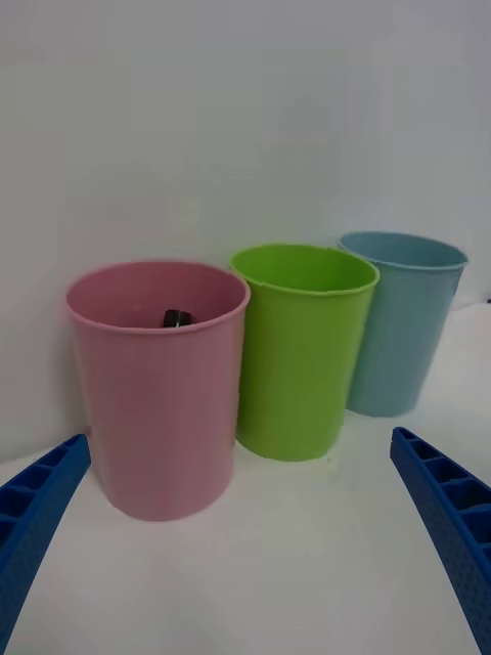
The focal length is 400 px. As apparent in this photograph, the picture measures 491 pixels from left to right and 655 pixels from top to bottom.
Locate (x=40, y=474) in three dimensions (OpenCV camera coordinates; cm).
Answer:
(-6.8, 4.9, 13.4)

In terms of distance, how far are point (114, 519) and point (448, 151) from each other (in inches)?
27.45

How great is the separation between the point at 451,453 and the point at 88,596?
429mm

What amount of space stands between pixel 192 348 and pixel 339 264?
0.255 m

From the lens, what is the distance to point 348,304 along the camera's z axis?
1.269ft

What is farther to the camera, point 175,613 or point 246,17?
point 246,17

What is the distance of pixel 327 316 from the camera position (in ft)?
1.271

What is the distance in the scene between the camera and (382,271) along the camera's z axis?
0.465 metres

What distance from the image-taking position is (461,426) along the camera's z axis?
1.792ft

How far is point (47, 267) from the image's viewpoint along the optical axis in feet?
1.320

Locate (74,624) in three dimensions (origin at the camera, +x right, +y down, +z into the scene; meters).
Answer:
(-0.135, 0.235, 0.317)

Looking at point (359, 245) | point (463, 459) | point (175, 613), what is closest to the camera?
point (175, 613)

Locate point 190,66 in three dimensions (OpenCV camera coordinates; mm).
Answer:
(-52, -260, 393)

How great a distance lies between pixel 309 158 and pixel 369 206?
0.461 ft

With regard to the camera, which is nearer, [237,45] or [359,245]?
[237,45]

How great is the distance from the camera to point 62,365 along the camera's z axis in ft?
1.485

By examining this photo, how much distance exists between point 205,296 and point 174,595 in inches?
11.02

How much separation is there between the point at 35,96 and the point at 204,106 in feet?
0.521

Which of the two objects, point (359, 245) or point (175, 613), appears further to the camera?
point (359, 245)

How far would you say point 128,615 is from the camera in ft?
1.063

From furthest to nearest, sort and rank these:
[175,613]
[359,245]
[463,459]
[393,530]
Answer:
[359,245], [463,459], [393,530], [175,613]

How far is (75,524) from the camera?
1.296ft

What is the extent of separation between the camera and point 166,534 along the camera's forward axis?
1.283 ft
